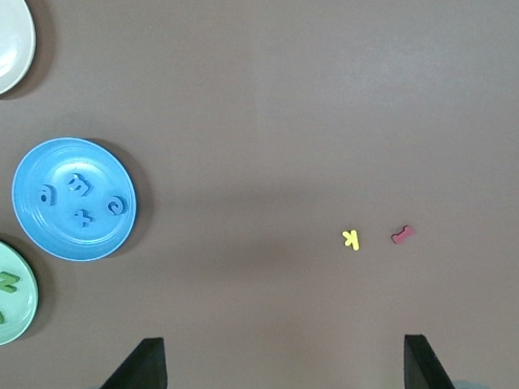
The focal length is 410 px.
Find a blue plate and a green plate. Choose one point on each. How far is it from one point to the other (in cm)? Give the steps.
Blue plate: at (48, 232), depth ≈ 65.4 cm
Green plate: at (16, 323), depth ≈ 68.6 cm
Offset in the image plane ≈ 17.7 cm
Depth offset = 68.6 − 65.4 = 3.2 cm
Distance = √(offset in the image plane² + depth offset²) = √(17.7² + 3.2²) = 18.0 cm
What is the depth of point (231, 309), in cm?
68.5
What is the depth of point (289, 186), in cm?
64.3
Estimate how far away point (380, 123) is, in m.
0.620
